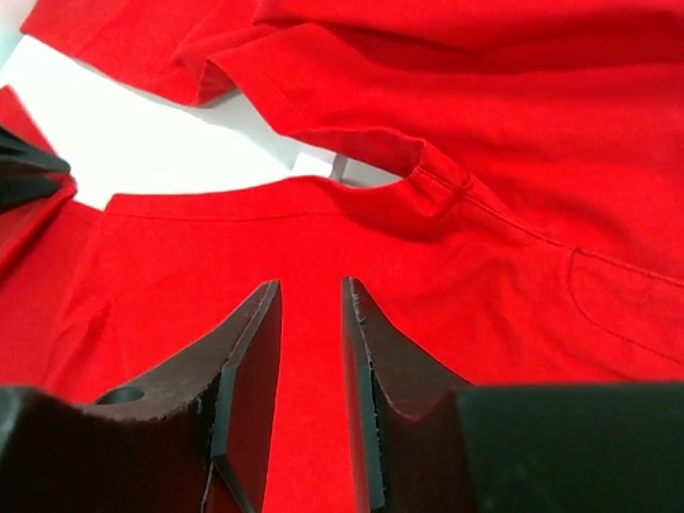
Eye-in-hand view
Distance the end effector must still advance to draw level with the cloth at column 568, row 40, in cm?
21.8 cm.
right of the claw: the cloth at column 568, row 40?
Yes.
